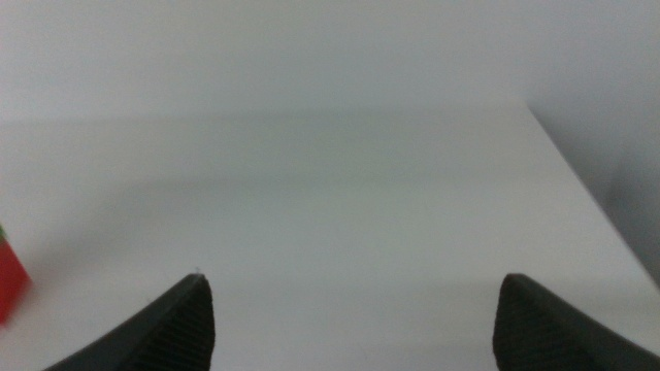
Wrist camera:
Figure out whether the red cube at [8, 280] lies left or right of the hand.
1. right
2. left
2
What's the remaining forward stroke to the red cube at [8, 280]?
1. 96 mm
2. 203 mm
2
